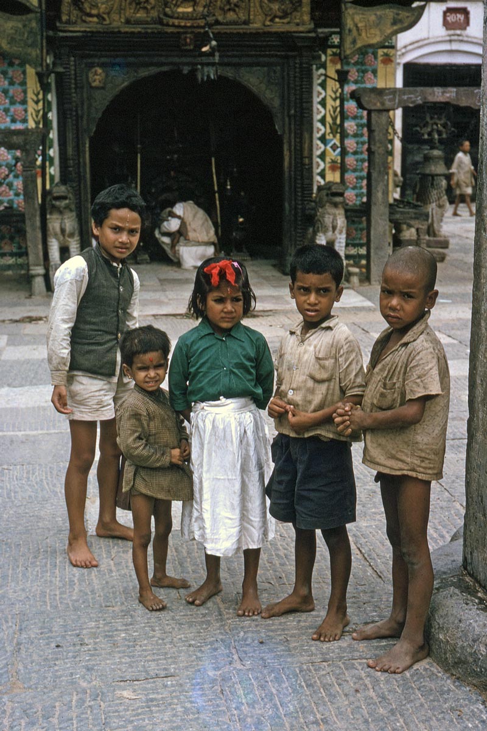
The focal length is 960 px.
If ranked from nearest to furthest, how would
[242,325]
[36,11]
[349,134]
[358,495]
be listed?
[242,325], [358,495], [36,11], [349,134]

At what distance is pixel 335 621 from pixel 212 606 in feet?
1.73

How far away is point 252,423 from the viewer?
368cm

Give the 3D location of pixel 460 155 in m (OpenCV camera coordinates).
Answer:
(4.68, -4.52, 20.80)

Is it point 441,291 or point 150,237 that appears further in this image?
point 150,237

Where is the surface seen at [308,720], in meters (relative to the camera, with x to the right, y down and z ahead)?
(0.20, 1.10, 2.99)

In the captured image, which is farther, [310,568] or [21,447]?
[21,447]

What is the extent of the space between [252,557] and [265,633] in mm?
303

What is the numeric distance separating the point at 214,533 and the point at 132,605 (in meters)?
0.47

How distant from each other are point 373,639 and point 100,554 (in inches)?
54.8

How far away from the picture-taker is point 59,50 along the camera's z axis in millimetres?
11375

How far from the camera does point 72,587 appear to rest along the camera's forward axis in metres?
3.95

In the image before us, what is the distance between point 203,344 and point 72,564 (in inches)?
48.0

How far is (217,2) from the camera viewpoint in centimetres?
1138

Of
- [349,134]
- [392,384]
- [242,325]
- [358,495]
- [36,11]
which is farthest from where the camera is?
[349,134]

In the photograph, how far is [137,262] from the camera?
13320 millimetres

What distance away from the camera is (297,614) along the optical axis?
145 inches

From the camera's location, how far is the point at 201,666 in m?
3.32

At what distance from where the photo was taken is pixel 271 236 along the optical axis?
1445 cm

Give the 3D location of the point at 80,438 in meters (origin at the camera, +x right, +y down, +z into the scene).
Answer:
(-0.73, 0.32, 4.29)

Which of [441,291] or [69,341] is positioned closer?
[69,341]

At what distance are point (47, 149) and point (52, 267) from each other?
1.85 meters

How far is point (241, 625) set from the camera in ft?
11.9
